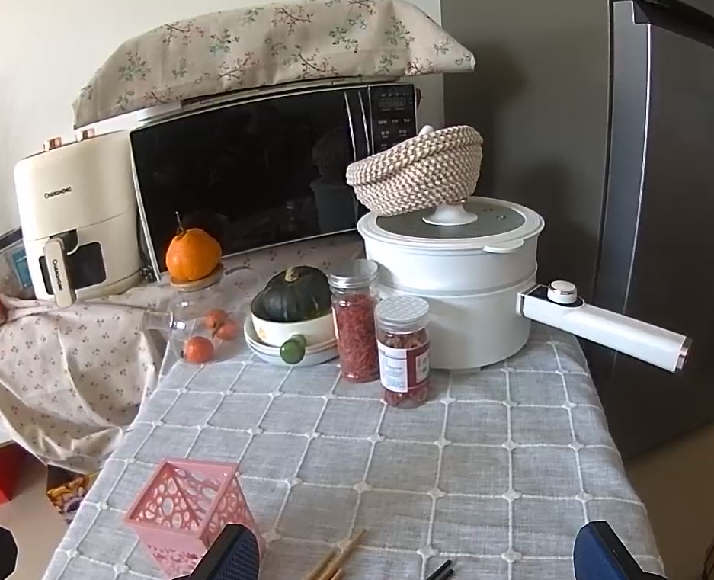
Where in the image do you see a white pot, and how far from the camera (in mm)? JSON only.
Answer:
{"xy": [454, 279], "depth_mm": 512}

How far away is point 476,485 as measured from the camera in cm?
40.5

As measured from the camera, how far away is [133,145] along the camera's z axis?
0.631m

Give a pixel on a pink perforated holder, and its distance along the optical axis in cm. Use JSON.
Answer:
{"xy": [184, 512], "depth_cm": 35.8}

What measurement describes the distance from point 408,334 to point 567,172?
0.380m

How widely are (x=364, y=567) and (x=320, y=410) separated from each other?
8.85 inches

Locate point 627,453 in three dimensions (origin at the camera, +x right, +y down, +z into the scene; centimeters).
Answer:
(49.4, 28.0, 71.6)

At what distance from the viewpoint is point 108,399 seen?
754 mm

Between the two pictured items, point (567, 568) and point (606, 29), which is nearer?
point (567, 568)

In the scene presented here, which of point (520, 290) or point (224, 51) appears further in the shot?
point (224, 51)

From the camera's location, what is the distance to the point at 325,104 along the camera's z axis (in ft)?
2.250

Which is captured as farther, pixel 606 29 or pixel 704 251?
pixel 704 251

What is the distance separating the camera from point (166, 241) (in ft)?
2.300

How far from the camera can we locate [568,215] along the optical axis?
0.666 metres

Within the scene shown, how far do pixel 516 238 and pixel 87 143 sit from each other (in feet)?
2.219

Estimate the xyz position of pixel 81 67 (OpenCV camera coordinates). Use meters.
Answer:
(-0.592, -0.514, 0.805)

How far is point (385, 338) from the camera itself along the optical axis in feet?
1.643

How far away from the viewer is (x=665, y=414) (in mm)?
706

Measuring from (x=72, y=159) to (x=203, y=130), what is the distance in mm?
240
